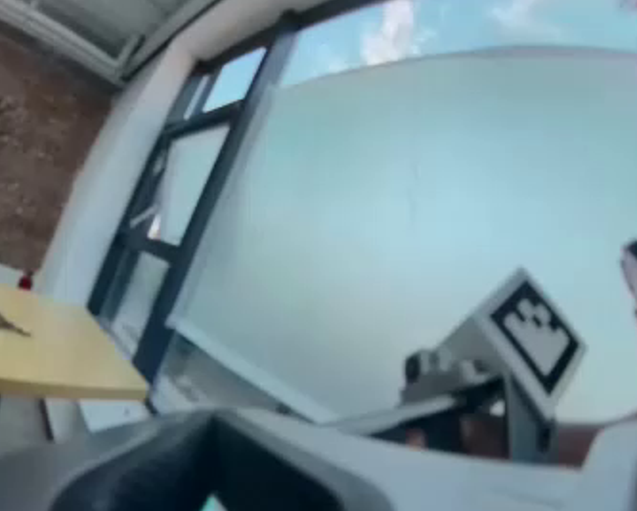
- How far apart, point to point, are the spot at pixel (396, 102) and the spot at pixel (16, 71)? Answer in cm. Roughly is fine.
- I get 319 cm.
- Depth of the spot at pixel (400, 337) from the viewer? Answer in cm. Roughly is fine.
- Close to 77 cm.
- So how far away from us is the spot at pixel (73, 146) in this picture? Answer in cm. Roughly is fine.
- The camera is 207 cm from the spot at pixel (73, 146).
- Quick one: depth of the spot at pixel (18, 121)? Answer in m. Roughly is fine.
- Around 1.56 m.
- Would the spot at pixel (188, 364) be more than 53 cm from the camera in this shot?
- yes
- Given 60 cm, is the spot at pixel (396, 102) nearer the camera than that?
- no
